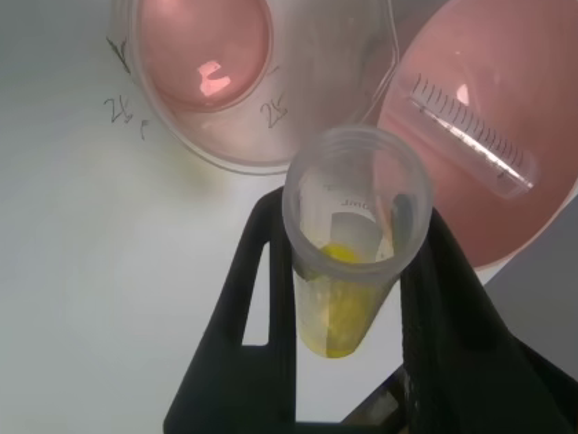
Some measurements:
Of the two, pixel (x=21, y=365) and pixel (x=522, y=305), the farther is pixel (x=522, y=305).
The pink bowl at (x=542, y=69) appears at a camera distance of 25 centimeters.
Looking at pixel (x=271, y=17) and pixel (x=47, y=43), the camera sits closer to pixel (x=47, y=43).
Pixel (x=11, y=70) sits 20 centimeters from the camera.
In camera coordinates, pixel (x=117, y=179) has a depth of 23 centimeters.
